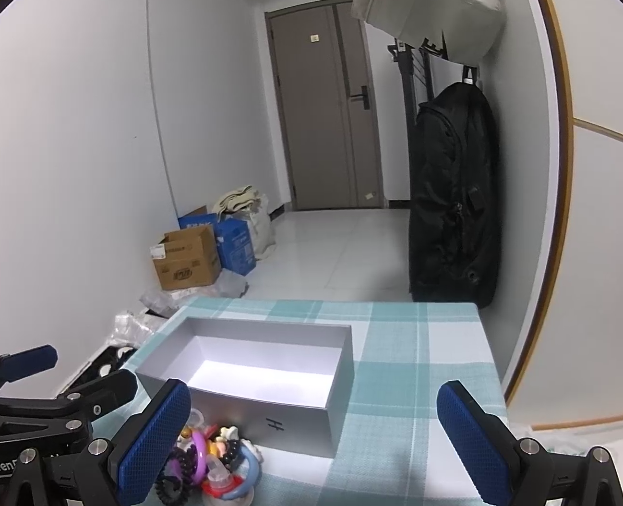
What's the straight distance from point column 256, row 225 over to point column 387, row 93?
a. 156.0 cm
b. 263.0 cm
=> a
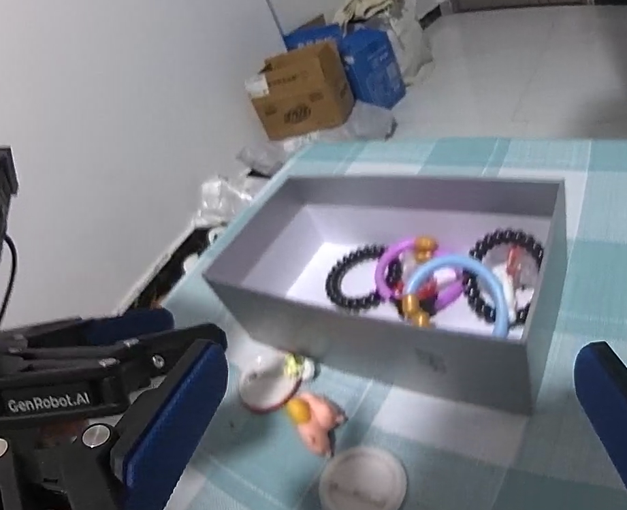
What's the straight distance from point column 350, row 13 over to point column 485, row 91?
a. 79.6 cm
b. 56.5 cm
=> b
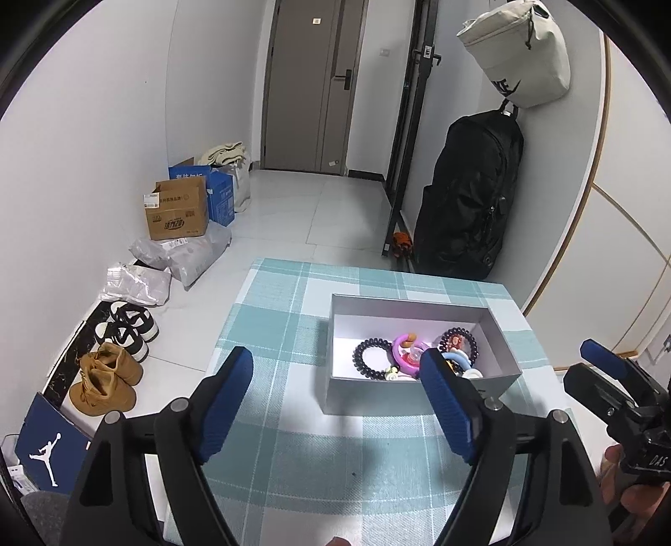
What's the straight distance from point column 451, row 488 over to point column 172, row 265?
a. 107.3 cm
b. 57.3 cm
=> a
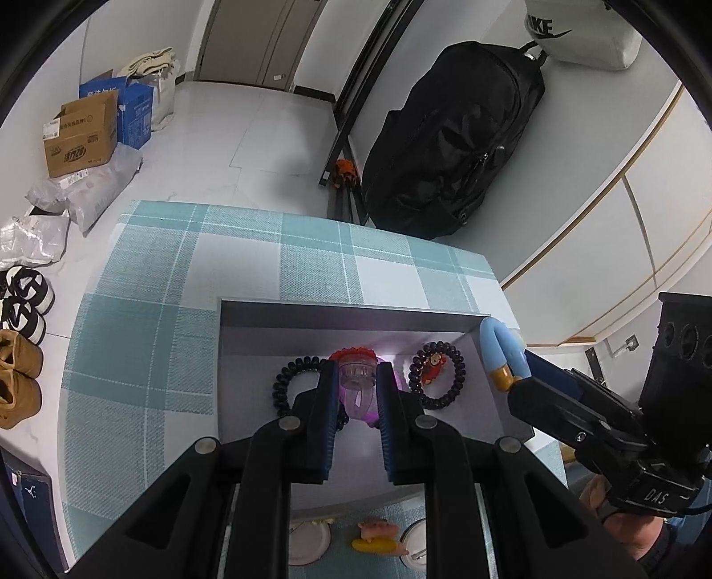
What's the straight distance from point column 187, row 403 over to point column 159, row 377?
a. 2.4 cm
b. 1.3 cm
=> a
